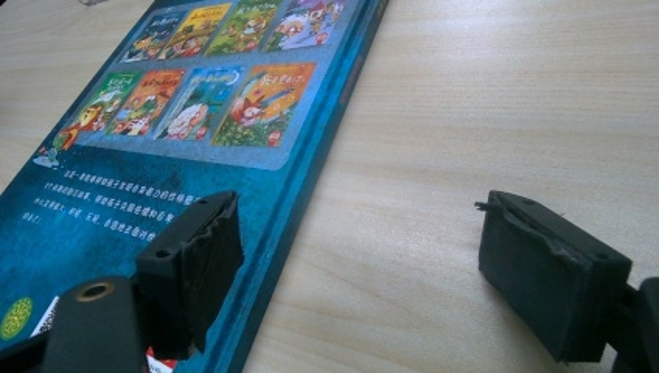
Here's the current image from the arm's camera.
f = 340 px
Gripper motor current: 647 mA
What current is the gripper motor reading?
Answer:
647 mA
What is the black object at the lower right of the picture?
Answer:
A gripper finger
Which would the camera see as farther away: the spot at pixel [429, 255] or the book at [179, 132]?
Answer:
the book at [179, 132]
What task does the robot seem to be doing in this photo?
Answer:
It seems to be reaching to grasp a book lying on a table.
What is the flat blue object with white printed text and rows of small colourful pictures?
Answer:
It is a book, seemingly a children's one.
